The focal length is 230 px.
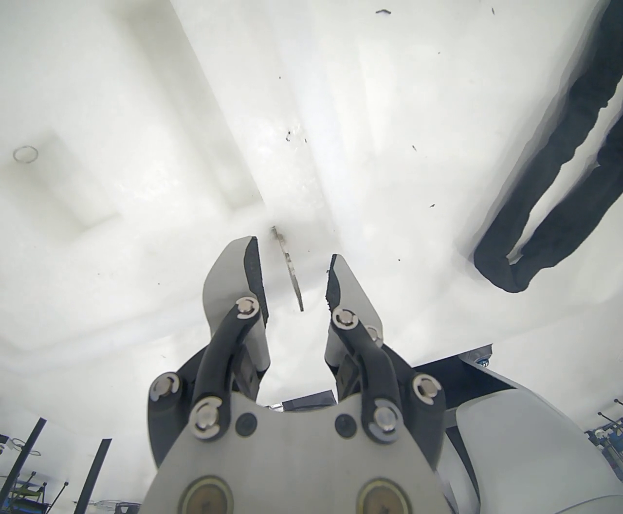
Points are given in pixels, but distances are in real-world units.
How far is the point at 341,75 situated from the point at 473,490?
0.555 metres

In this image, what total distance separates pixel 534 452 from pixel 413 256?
14.68 inches

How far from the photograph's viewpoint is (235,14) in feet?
0.322

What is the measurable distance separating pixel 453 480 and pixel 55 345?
58.1 cm

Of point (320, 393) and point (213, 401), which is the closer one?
point (213, 401)

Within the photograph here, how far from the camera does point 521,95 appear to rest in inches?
5.06

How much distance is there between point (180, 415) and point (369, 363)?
0.190 feet

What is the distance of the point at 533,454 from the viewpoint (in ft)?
0.931

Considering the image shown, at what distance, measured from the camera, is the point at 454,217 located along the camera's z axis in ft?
0.572

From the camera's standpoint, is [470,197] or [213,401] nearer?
[213,401]

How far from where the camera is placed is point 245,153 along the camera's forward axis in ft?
0.431

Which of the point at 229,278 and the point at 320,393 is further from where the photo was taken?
the point at 320,393

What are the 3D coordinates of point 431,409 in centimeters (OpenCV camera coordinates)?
(3.9, 4.3, 6.6)

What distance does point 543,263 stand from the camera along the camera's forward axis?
182 mm

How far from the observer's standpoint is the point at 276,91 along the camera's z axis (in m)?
0.118

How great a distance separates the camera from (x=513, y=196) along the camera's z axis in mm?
162

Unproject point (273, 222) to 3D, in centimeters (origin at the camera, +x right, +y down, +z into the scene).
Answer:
(-1.7, -2.6, 15.9)
